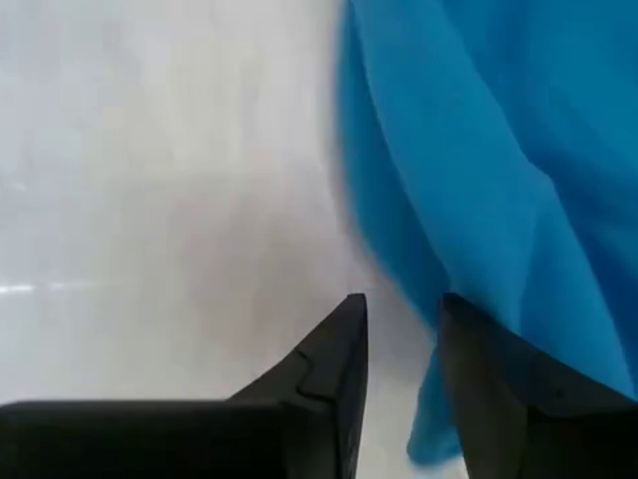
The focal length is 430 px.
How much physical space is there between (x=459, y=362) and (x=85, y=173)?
5.72 inches

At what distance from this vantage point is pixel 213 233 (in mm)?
158

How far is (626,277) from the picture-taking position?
14.1 centimetres

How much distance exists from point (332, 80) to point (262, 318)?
0.293 ft

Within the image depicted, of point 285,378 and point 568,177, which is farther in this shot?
point 568,177

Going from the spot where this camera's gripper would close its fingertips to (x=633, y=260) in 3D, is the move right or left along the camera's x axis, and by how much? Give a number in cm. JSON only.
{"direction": "right", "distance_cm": 8.9}

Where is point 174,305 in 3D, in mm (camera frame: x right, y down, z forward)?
(-51, 24, 160)

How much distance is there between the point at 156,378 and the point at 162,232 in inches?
2.08

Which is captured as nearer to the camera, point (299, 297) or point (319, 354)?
point (319, 354)

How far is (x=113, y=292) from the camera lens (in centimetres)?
16.2

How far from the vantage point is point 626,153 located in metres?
0.14

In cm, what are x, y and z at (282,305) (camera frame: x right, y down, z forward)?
(-1.3, 2.3, 15.5)

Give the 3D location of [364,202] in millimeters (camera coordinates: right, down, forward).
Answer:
(17, -13, 152)

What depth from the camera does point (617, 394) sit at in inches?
2.28

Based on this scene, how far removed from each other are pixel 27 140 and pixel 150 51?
55mm

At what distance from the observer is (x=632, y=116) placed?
0.471ft

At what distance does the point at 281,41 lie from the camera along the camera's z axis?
0.515 ft

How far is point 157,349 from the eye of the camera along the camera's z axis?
0.528ft

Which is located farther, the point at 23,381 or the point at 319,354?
the point at 23,381

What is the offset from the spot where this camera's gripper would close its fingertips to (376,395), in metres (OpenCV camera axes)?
(0.000, 0.038, 0.047)

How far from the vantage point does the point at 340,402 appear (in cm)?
6.3

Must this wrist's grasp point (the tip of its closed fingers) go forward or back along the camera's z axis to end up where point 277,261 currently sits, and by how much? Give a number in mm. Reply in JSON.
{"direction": "forward", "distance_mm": 48}

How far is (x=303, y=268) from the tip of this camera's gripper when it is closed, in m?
0.06

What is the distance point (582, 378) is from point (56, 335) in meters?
0.17

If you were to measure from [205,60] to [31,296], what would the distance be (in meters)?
0.10
